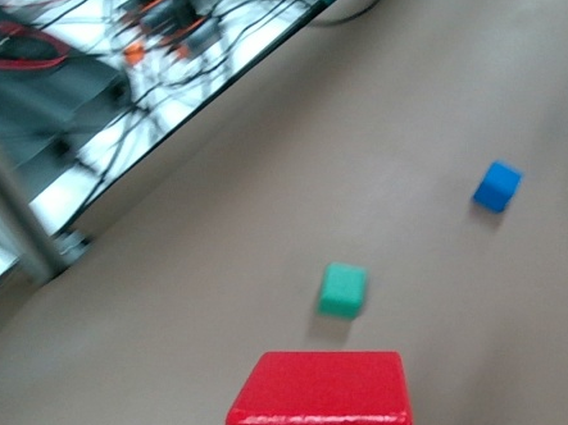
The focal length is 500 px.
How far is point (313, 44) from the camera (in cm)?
89.2
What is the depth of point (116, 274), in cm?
61.4
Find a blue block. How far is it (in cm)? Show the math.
Location: (500, 182)
Endpoints: (487, 206), (509, 166)
Span in pixels = √((509 − 487)² + (206 − 166)²) = 46 px
Actual span ≈ 6.9 cm
Depth = focal length × actual span / span in pixels = 500 × 6.9 / 46 = 75.0 cm
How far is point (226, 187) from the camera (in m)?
0.708
